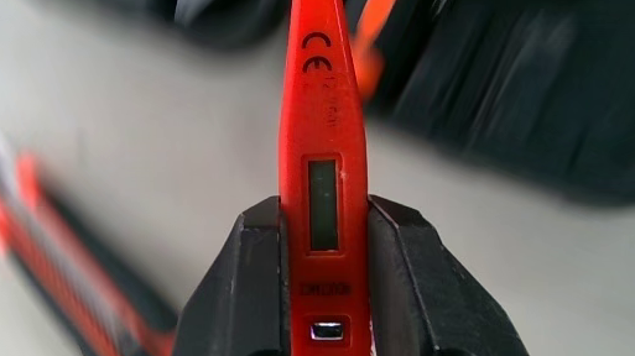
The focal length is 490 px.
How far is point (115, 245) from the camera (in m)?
0.198
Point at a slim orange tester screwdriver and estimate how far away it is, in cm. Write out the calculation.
Location: (322, 188)
Edge pixels: (279, 170), (365, 166)
Size in the image = √((365 - 279)² + (170 - 166)²) = 86 px
Physical size ≈ 1.6 cm
Distance from the camera = focal length × physical size / size in the image = 490 × 1.6 / 86 = 9.1 cm
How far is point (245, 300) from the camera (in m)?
0.065
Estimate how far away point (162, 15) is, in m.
0.190
